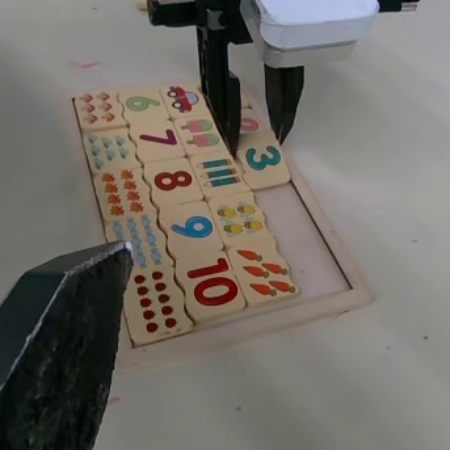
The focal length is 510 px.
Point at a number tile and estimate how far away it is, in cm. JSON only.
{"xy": [205, 274], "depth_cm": 25.4}
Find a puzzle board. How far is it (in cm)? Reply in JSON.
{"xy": [240, 257], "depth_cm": 26.4}
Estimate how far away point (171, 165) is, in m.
0.300
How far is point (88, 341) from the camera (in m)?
0.079
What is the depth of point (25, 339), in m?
0.062
